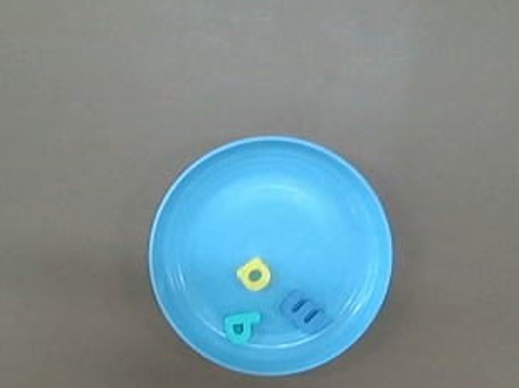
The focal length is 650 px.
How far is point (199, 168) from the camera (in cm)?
52.0
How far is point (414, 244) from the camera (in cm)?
54.9
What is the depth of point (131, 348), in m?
0.568
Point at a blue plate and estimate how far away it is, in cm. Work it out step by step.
Position in the image: (274, 200)
Endpoints: (150, 255), (392, 255)
Size in pixels = 392 − 150 = 242 px
True size ≈ 19.6 cm
Distance from the camera = focal length × true size ÷ size in pixels = 650 × 19.6 ÷ 242 = 52.6 cm
